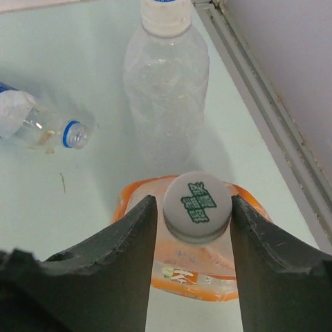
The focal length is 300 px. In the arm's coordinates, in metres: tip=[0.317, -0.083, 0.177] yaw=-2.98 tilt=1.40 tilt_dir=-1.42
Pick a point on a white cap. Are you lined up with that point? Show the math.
White cap: at (196, 206)
Where the gripper would land, going straight down: (192, 201)
Error right in the image ≈ 0.001 m
Error up in the image ≈ -0.012 m
Image right, in the arm's axes = (cos(yaw), sin(yaw)) = (cos(-2.98), sin(-2.98)) = (-0.987, -0.161)
Image up, in the arm's axes = (-sin(yaw), cos(yaw)) = (0.161, -0.987)
Move = error right × image right + error up × image up = 0.001 × (-0.987, -0.161) + (-0.012) × (0.161, -0.987) = (-0.003, 0.012) m
Target = tip + move = (0.317, -0.083) + (-0.003, 0.012) = (0.314, -0.071) m
Length of the move = √((-0.003)² + 0.012²) = 0.012 m
Lined up (within 0.02 m)? 0.012 < 0.02, so yes
